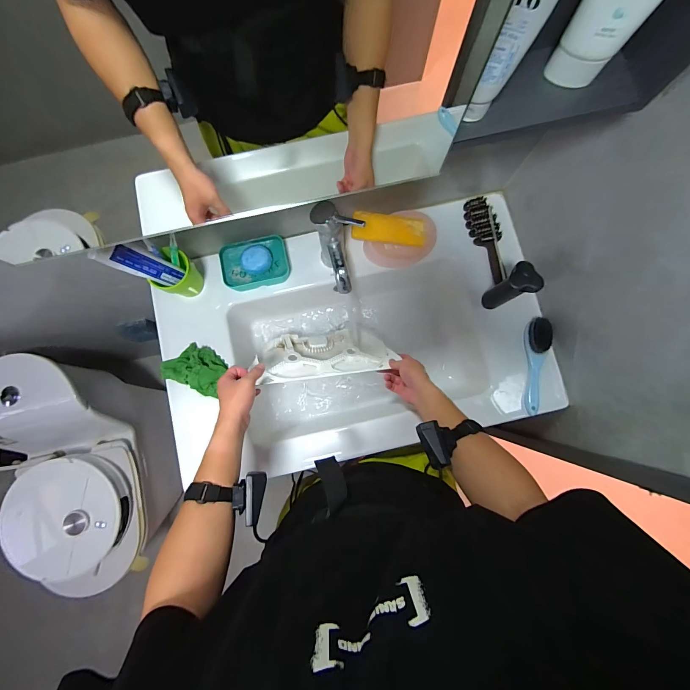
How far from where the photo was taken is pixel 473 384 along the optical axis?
722 mm

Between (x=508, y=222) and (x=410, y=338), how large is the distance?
1.086ft

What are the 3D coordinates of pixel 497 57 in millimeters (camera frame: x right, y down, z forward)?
(141, -267, 305)

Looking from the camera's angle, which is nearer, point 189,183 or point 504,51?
point 504,51

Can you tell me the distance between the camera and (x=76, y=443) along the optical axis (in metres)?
1.053

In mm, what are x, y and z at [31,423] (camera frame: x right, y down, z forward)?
(-894, 225, 937)

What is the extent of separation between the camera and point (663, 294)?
0.430 meters

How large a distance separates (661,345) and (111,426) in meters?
1.347

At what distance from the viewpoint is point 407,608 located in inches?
9.63

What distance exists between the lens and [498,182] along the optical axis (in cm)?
70.1

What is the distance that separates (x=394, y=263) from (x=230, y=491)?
0.521 meters

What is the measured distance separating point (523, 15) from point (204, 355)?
2.129 ft

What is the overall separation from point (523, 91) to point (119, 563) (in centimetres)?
141.6

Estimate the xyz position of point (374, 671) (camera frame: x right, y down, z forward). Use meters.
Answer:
(0.020, 0.216, 0.218)

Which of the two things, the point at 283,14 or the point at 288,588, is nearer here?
the point at 288,588

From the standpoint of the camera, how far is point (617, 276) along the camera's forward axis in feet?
1.605

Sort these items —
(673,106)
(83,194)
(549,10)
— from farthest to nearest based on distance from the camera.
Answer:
(83,194), (673,106), (549,10)

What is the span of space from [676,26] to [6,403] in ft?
4.614

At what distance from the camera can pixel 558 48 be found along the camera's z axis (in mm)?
352

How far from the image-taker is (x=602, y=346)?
55.5 centimetres

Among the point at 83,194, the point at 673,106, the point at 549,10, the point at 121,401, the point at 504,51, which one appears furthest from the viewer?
the point at 83,194

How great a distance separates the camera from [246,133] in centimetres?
68.0

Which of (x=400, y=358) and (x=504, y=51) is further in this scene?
(x=400, y=358)
